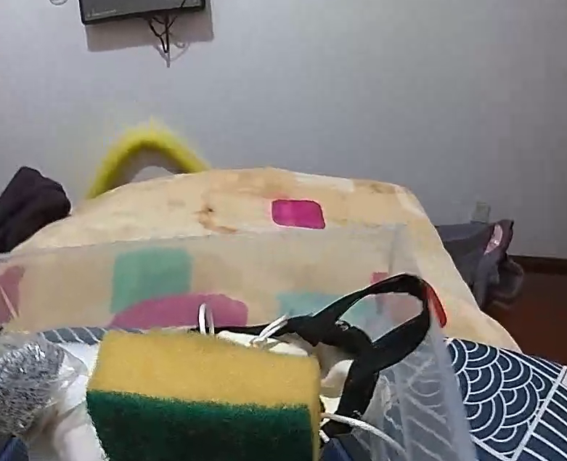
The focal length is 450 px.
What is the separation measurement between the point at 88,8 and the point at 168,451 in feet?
4.794

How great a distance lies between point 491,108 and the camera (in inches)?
60.87

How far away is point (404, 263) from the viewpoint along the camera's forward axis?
0.210 meters

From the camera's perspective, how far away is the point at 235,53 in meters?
1.406

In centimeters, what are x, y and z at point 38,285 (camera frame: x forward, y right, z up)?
(24.6, -15.0, -3.0)

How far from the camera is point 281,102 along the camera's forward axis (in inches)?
58.49

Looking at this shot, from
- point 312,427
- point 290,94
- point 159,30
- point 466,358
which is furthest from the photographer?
point 290,94

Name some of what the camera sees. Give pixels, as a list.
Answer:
- clear plastic box [438,398]

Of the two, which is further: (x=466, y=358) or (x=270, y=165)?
(x=270, y=165)

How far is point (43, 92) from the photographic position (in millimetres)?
1363

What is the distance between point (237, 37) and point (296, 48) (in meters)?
0.194

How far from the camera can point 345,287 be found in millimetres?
242

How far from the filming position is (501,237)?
4.805 feet

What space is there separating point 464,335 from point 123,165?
1.298 meters

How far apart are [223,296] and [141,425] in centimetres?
13.5

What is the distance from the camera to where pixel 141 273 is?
243mm

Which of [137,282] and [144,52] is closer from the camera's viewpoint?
[137,282]

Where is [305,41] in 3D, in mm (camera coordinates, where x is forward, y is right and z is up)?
(1410, 101, 629)
